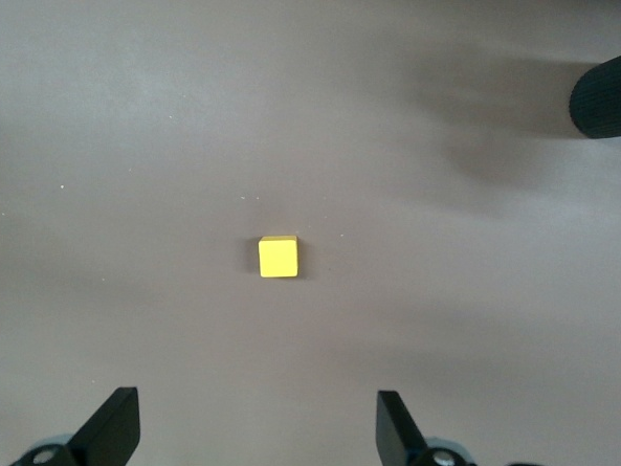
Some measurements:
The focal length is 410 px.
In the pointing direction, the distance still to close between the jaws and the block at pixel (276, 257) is 383 millimeters.
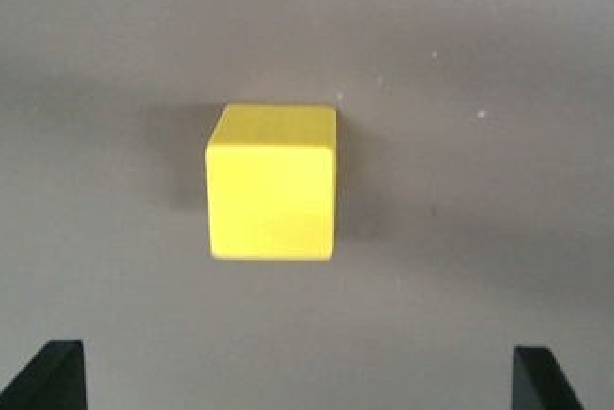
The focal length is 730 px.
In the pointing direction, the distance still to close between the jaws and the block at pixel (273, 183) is 122 millimeters.
